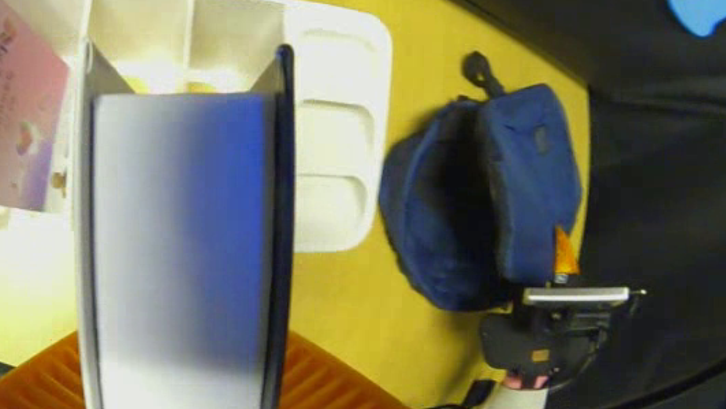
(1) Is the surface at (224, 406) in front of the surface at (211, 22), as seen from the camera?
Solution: yes
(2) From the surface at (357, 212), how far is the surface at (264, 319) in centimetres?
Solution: Best guess: 33.5 centimeters.
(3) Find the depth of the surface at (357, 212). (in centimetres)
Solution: That's 41.0 centimeters.
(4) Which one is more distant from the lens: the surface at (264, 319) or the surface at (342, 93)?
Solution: It's the surface at (342, 93).
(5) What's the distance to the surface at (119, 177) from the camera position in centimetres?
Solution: I'd estimate 6.5 centimeters.
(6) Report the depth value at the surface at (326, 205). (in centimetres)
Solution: The depth is 40.7 centimeters.
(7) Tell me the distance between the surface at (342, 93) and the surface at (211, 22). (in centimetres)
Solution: Roughly 13.9 centimeters.
